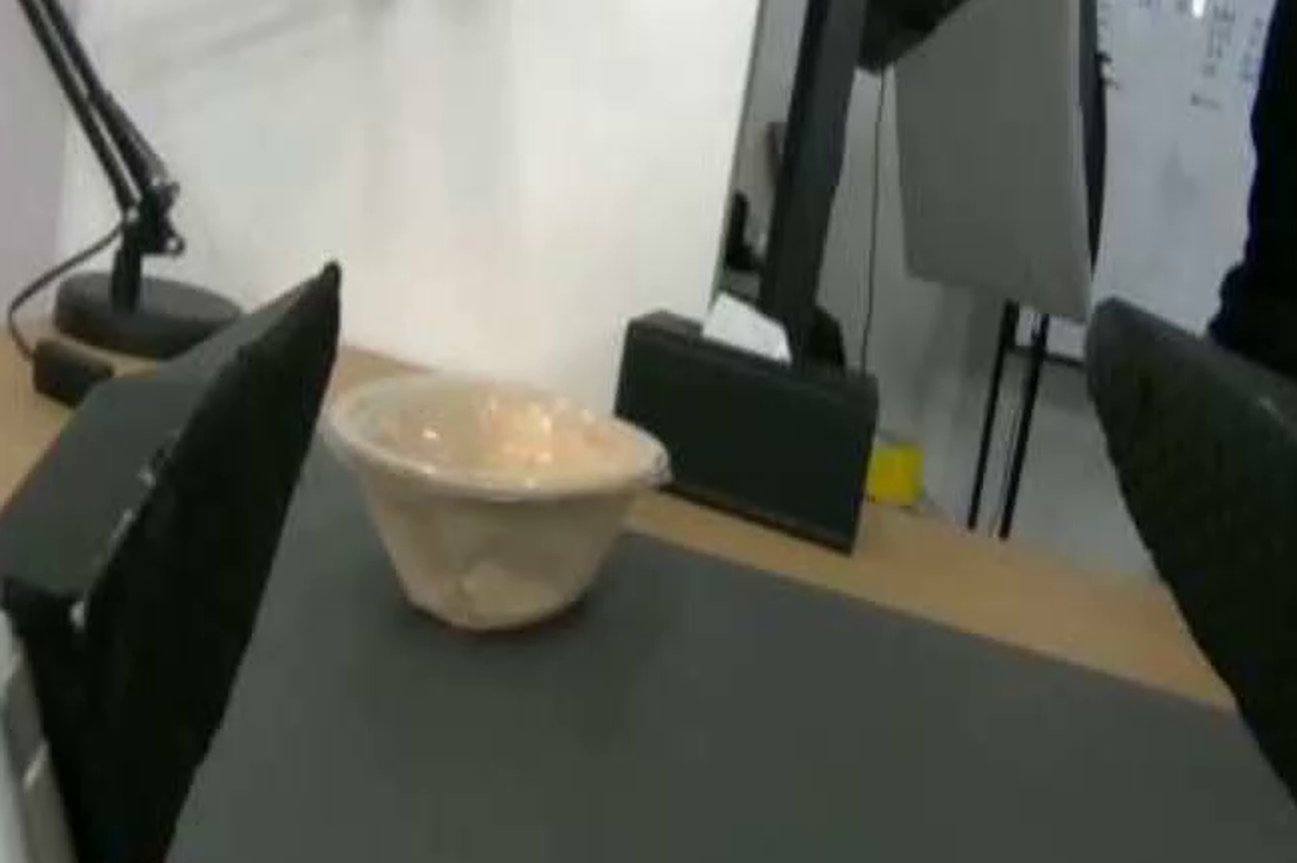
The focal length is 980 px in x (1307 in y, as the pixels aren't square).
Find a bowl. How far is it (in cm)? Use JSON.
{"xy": [492, 492], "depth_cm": 42.6}
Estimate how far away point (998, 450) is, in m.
2.889
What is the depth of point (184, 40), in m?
0.988
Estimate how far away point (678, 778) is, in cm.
41.0
